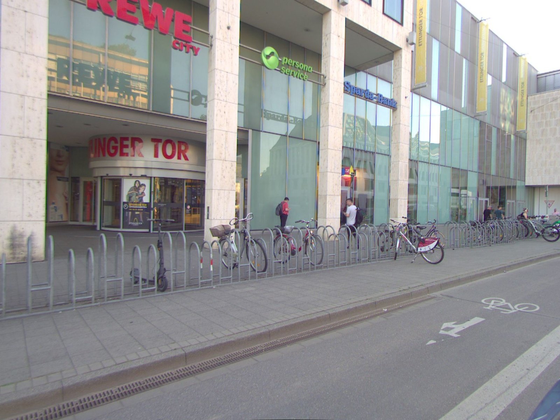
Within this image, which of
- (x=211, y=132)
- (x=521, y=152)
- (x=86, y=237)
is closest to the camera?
(x=211, y=132)

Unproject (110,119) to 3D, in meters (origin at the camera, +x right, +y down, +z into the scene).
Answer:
(-6.18, -3.18, 12.88)

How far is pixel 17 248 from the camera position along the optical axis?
8.01 m

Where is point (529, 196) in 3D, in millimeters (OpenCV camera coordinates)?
(30048, -1596, 40706)

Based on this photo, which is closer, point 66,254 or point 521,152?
point 66,254

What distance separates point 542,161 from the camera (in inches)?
1454

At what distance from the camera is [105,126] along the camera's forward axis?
1393cm

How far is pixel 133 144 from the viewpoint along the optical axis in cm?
1509

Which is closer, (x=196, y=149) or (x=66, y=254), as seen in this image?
(x=66, y=254)

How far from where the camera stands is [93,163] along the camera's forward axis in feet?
52.3

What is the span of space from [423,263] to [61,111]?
40.2 feet

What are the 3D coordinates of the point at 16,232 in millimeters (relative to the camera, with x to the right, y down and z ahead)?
(-5895, 485, 8027)

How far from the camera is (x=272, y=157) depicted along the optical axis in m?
16.3

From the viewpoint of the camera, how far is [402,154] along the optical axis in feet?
56.4

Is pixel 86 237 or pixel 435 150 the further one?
pixel 435 150

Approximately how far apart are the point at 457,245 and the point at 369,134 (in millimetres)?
9941

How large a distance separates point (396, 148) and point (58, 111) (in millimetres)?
14323

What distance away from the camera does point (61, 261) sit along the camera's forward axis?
8278mm

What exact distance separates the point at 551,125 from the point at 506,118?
23.6ft

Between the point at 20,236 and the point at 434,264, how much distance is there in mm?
9685

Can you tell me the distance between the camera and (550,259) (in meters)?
10.2

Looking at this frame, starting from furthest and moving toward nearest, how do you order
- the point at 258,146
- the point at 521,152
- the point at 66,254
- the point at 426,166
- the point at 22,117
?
1. the point at 521,152
2. the point at 426,166
3. the point at 258,146
4. the point at 66,254
5. the point at 22,117

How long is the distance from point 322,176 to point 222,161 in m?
4.77
